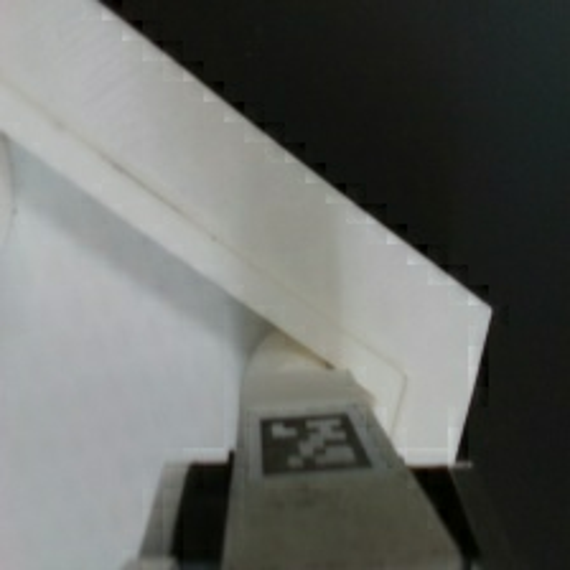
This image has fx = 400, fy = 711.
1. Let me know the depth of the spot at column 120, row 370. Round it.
14 centimetres.
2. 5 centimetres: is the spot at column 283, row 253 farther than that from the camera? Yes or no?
Yes.
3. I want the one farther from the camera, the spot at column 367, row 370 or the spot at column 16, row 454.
The spot at column 16, row 454.
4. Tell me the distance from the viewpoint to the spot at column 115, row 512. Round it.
14 centimetres.
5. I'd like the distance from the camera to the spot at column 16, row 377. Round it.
14 centimetres.
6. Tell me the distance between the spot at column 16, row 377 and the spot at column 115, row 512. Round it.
4 centimetres.
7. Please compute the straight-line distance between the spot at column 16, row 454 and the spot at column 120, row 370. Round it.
4 centimetres.
